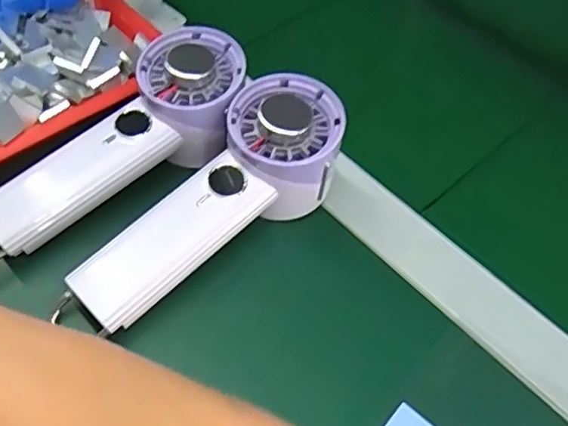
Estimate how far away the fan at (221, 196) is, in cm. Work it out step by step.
Edges: (333, 91), (102, 337)
Physical span ~ 18.9 cm
Span in the image = sqrt((333 - 102)**2 + (337 - 91)**2) = 337 px
Focal length ~ 590 px
Distance = focal length * physical span / span in the image = 590 * 18.9 / 337 = 33.1 cm
